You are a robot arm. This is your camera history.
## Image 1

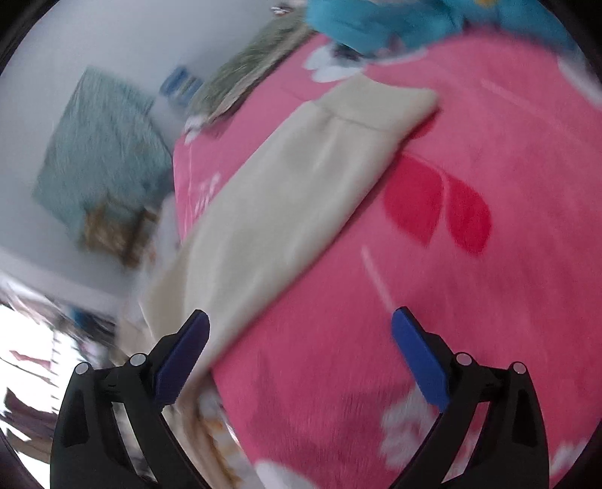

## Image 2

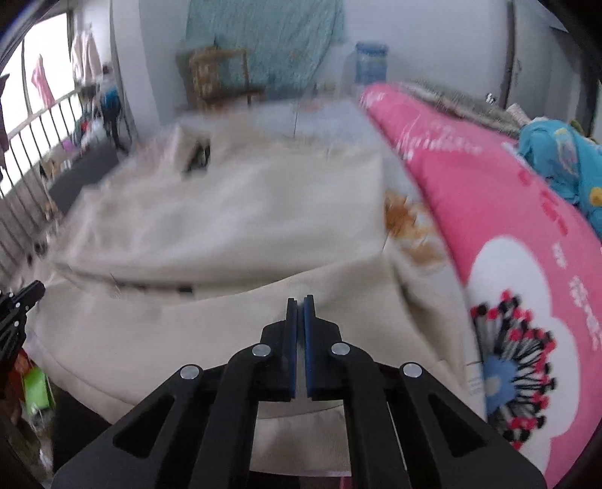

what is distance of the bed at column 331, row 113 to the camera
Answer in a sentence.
Its depth is about 48.3 centimeters.
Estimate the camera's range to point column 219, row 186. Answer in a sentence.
I'd say 25.3 centimeters.
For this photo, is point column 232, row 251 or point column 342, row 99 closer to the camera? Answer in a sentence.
The nearer one is point column 232, row 251.
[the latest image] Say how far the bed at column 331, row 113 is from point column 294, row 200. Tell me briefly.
Around 38.6 centimeters, point to point.
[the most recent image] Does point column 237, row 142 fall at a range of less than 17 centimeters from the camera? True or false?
False
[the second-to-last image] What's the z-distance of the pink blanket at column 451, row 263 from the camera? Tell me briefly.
9.6 centimeters or so.
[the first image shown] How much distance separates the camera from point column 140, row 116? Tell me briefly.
Maybe 122.1 centimeters.
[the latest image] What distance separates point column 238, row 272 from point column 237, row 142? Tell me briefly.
Straight line: 24.4 centimeters.
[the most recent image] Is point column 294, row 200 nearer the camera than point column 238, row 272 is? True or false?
False
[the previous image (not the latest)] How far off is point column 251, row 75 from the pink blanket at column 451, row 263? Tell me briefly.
Around 45.9 centimeters, point to point.
